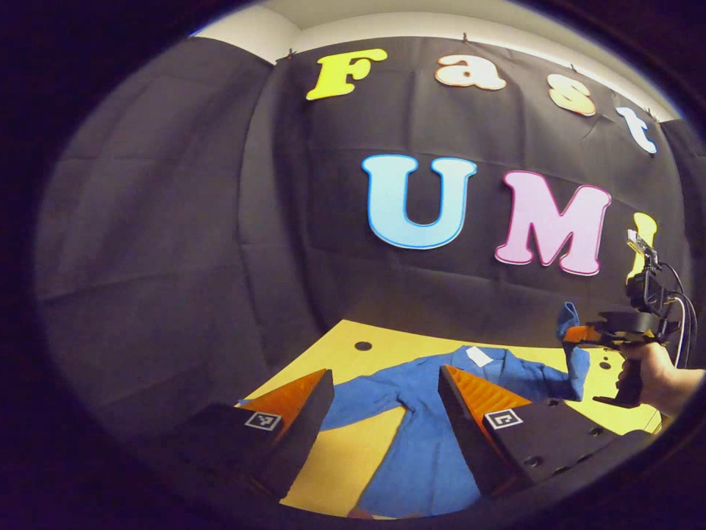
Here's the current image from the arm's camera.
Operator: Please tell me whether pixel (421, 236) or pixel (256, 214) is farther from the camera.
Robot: Pixel (256, 214).
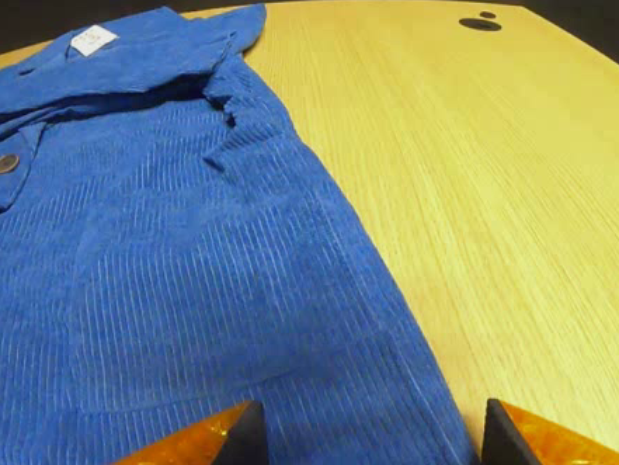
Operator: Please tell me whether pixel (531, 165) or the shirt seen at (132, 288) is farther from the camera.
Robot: Pixel (531, 165).
